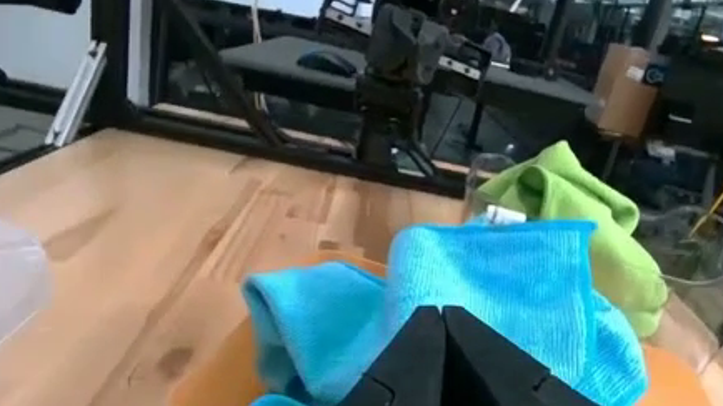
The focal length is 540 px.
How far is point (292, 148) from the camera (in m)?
0.743
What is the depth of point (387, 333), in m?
0.229
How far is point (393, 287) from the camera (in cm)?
25.1
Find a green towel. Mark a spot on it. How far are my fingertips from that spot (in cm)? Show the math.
Where the fingertips would meet: at (446, 329), depth ≈ 10.9 cm
Green towel: at (545, 187), depth ≈ 42.5 cm
Forward = object depth − fingertip depth = 42.5 − 10.9 = 31.6 cm
Right of the fingertips ≈ 10.8 cm
Down from the fingertips ≈ -5.8 cm
Distance = √(forward² + right² + down²) = √(31.6² + 10.8² + (-5.8)²) = 33.9 cm
